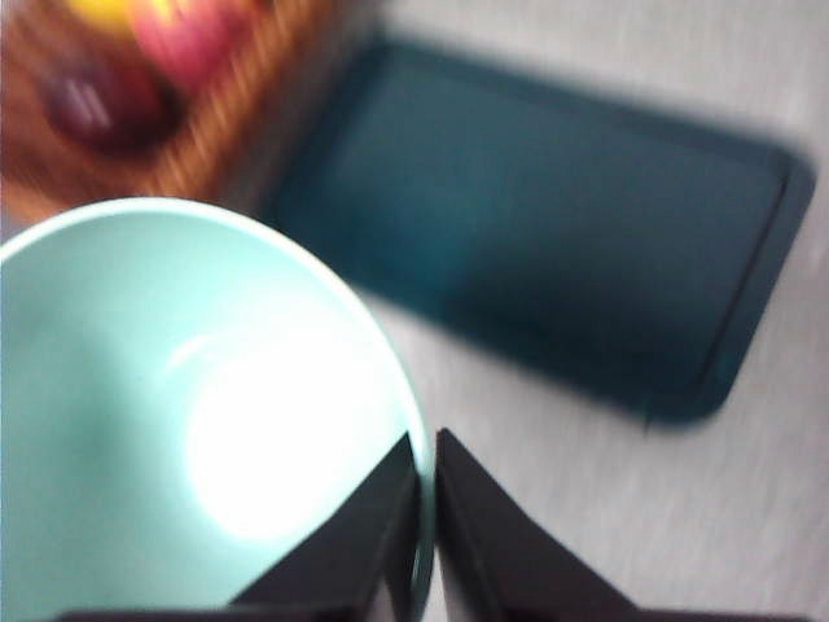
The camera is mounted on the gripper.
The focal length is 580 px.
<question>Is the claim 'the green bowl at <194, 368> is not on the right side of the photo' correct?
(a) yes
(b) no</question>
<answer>(a) yes</answer>
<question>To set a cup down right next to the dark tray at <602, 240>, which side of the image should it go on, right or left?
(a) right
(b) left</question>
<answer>(a) right</answer>
